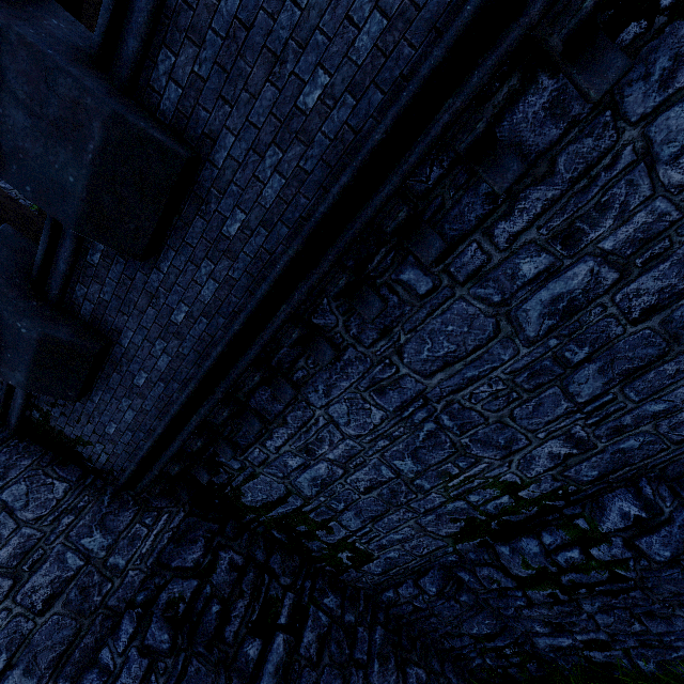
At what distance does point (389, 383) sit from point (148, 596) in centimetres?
582

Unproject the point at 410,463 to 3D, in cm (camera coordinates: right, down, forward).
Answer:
(119, 209, 589)

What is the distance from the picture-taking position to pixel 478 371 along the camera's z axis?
4766mm

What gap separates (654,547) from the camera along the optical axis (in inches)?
198

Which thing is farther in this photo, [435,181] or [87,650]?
[87,650]

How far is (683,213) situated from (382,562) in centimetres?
788

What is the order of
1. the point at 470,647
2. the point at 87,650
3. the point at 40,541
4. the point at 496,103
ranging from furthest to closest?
the point at 470,647 > the point at 40,541 > the point at 87,650 > the point at 496,103

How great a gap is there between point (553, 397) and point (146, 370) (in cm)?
587

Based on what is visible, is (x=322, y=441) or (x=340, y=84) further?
(x=322, y=441)

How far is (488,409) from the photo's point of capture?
5.06 metres

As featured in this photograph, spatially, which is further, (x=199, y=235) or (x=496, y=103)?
(x=199, y=235)

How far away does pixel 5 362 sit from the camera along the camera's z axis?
4.72 meters

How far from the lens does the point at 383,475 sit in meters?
6.15

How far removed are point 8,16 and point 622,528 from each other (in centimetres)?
927

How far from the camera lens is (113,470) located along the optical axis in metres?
6.57

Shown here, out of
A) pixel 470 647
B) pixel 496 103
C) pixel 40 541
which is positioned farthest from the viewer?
pixel 470 647

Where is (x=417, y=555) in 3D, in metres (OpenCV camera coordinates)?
(1.59, 4.51, 7.23)

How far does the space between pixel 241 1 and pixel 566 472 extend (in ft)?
23.2

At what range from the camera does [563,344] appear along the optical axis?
437 cm

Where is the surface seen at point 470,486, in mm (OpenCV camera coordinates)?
(2236, 2514, 5938)

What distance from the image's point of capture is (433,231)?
3.80 meters

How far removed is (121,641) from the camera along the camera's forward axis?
5.37 metres

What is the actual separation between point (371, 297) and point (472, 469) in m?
3.55
